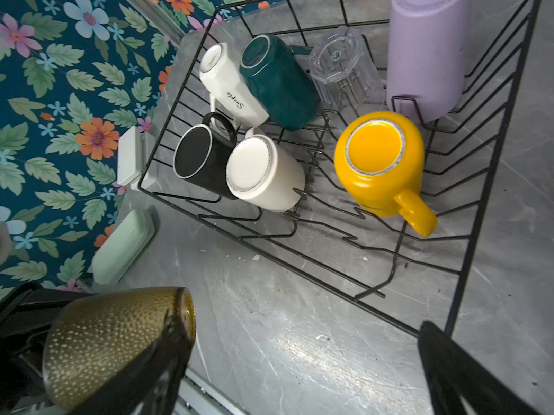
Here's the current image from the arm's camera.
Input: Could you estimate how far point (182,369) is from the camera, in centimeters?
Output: 9.1 centimeters
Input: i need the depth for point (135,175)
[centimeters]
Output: 57.6 centimeters
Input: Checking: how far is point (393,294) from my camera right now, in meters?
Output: 0.270 meters
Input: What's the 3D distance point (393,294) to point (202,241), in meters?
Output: 0.346 meters
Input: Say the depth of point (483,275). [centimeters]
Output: 22.6 centimeters
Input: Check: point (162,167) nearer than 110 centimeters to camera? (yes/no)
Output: yes
